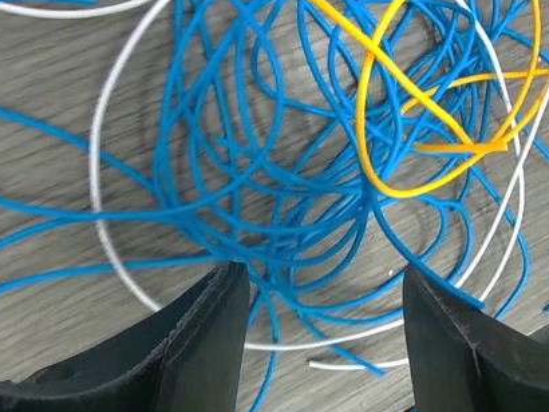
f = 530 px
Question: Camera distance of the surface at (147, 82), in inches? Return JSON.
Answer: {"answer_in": 5.8}

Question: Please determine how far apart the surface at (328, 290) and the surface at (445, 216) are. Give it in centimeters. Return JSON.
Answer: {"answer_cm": 4.7}

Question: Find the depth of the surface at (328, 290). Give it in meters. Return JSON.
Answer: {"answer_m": 0.177}

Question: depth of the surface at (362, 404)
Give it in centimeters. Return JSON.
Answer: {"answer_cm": 19.1}

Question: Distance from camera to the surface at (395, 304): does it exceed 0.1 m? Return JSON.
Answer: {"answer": true}

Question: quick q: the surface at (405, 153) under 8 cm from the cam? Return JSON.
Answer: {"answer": false}

